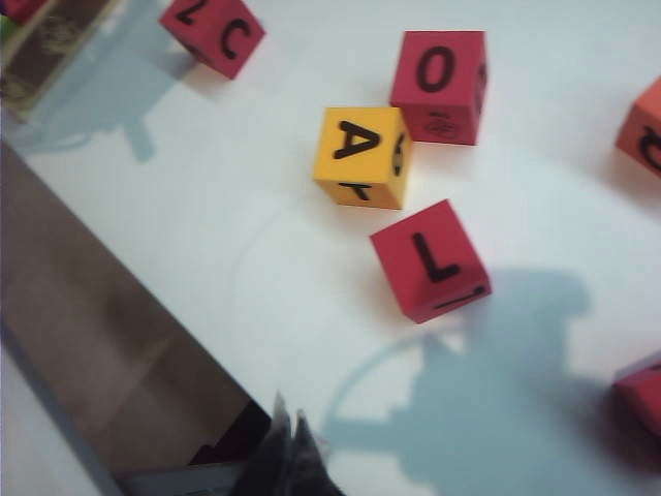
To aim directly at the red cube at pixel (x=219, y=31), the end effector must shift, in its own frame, up.
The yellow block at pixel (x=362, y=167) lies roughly 8.3 inches from the fingertips.
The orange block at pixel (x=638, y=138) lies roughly 10.5 inches from the fingertips.
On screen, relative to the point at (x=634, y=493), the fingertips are higher.
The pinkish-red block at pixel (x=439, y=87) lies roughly 9.5 inches from the fingertips.
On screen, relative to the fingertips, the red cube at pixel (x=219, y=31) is higher.
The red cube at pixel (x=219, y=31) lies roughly 13.9 inches from the fingertips.
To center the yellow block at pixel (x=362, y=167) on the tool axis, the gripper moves 0.8 inches right and 1.1 inches down.
